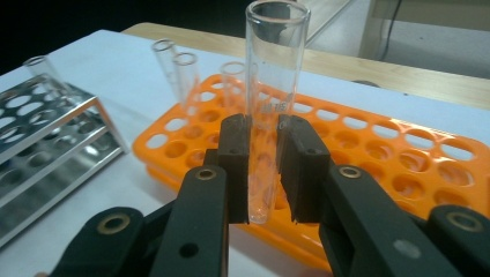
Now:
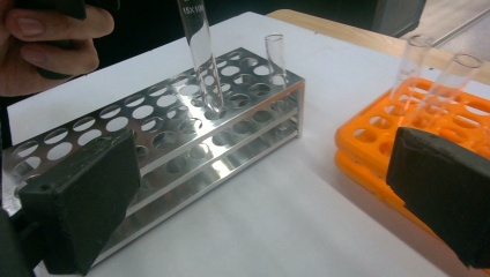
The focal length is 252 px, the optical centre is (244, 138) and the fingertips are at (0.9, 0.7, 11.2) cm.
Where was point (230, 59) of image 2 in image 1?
[27, 89]
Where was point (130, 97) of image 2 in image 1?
out of view
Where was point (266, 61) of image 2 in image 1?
[59, 85]
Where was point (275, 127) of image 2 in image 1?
[84, 151]
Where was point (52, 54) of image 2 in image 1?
out of view
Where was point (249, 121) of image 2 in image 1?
[44, 152]
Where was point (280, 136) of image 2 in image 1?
[102, 157]
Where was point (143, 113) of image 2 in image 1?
out of view
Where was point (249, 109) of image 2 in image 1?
[22, 141]
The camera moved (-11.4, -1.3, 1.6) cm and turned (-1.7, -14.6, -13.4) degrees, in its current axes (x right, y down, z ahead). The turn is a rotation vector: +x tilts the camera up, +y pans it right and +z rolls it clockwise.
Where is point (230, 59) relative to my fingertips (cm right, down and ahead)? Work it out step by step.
In image 1: (27, 89)
Lens distortion: small
Corrected for the turn = (27, 89) rotated by (1.7, 14.6, 13.4) degrees = (133, 54)
Disparity in x = 133 - 230 = -97 px
Pixels from centre = 133 - 244 = -111 px
Depth = (focal length * move right - pixels from centre * move ahead) / disparity = (252 * (-11.4) - (-111) * 1.6) / (-97) = (-2872.8 - (-177.6)) / (-97) = -2695.2 / (-97) = 27.8 cm
Right of the camera = (x - centre x) * depth / focal length = (230 - 244) * 27.8 / 252 = -1.5 cm
Down from the camera = (y - centre y) * depth / focal length = (59 - 138) * 27.8 / 252 = -8.7 cm
From the fingertips = (right, down, depth) - fingertips = (-1.5, -8.7, 27.8) - (0.9, 0.7, 11.2) = (-2.4, -9.4, 16.6) cm
If I closed now, would that point be between the fingertips? no
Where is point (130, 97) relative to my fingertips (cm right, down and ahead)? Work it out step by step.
In image 1: out of view, so can't triangulate
Depth ≈ 24.1 cm
Right of the camera = (x - centre x) * depth / focal length = (130 - 244) * 24.1 / 252 = -10.9 cm
Down from the camera = (y - centre y) * depth / focal length = (97 - 138) * 24.1 / 252 = -3.9 cm
From the fingertips = (right, down, depth) - fingertips = (-10.9, -3.9, 24.1) - (0.9, 0.7, 11.2) = (-11.8, -4.6, 12.9) cm
If I closed now, would that point be between the fingertips? no
